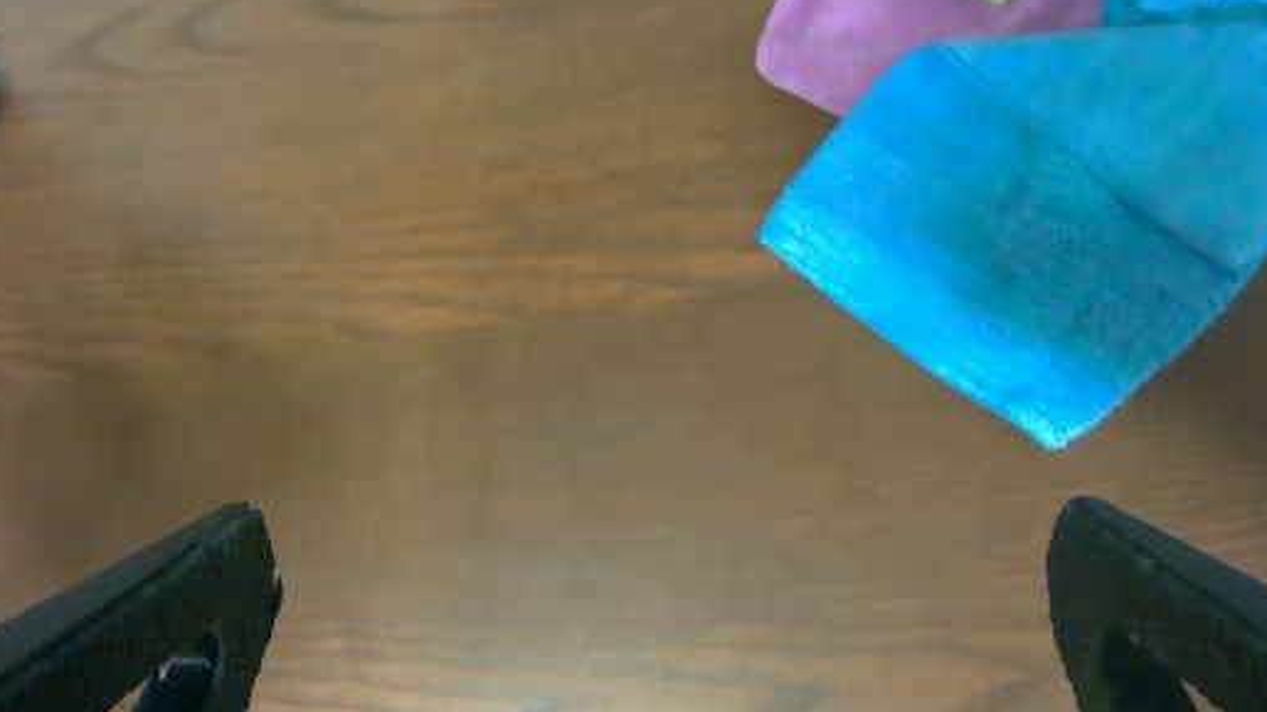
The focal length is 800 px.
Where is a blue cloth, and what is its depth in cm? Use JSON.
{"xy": [1053, 195], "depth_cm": 35.8}
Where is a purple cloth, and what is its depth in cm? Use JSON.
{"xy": [871, 3], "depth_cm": 42.2}
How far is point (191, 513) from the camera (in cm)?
41.5
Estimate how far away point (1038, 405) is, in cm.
33.9
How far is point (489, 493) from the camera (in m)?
0.39
